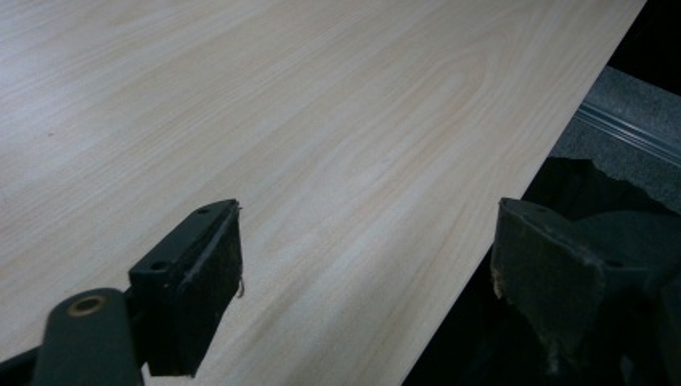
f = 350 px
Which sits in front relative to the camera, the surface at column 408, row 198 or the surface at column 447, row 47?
The surface at column 408, row 198.
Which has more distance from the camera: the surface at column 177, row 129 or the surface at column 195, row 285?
The surface at column 177, row 129.
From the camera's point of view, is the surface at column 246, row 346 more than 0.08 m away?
Yes.
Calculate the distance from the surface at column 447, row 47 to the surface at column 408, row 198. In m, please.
0.119 m.
